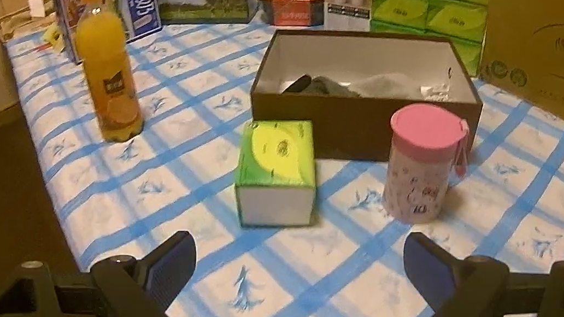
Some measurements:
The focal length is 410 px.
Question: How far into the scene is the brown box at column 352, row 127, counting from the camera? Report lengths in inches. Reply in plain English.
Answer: The brown box at column 352, row 127 is at a depth of 23.3 inches.

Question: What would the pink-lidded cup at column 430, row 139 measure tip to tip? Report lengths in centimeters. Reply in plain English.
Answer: In the real world, the longest dimension of the pink-lidded cup at column 430, row 139 is about 15.9 centimeters.

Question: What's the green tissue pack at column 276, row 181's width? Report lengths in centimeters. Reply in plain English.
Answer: The estimated width of the green tissue pack at column 276, row 181 is 9.7 centimeters.

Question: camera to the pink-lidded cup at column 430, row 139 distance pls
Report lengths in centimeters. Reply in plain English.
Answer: The camera sees the pink-lidded cup at column 430, row 139 at a depth of 46.2 centimeters.

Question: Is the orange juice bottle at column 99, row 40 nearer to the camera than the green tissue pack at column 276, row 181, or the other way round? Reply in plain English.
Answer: Of the green tissue pack at column 276, row 181 and the orange juice bottle at column 99, row 40, the one in front from the camera's view is the green tissue pack.

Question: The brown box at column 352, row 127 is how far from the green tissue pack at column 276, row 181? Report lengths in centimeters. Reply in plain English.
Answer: The vector from the green tissue pack at column 276, row 181 to the brown box at column 352, row 127 has a length of 16.2 centimeters.

